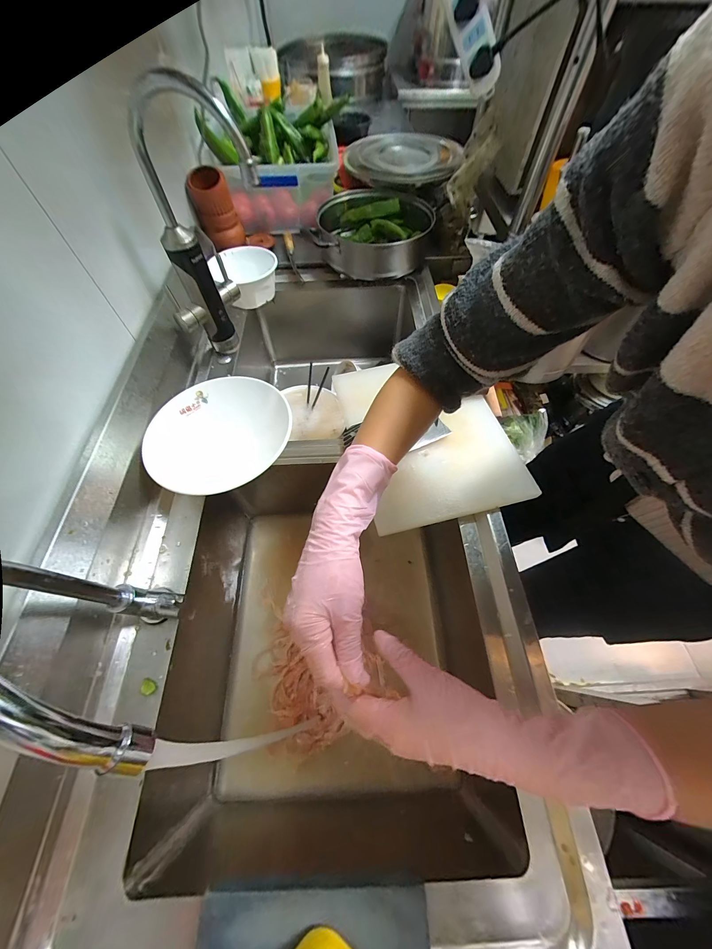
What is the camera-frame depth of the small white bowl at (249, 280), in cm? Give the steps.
Edge pixels: (208, 264), (277, 264)
True size across the view ≈ 17.1 cm
Apparent size = 277 - 208 = 69 px
Focal length ≈ 310 px
Distance from the camera = focal length · true size / apparent size = 310 · 17.1 / 69 = 76.8 cm
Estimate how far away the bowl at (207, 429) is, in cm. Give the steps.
Edge pixels: (142, 438), (289, 438)
True size across the view ≈ 23.4 cm
Apparent size = 289 - 142 = 147 px
Distance from the camera = focal length · true size / apparent size = 310 · 23.4 / 147 = 49.3 cm
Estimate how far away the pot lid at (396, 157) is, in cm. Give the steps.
Edge pixels: (343, 160), (461, 160)
True size across the view ≈ 36.8 cm
Apparent size = 461 - 343 = 118 px
Distance from the camera = focal length · true size / apparent size = 310 · 36.8 / 118 = 96.7 cm
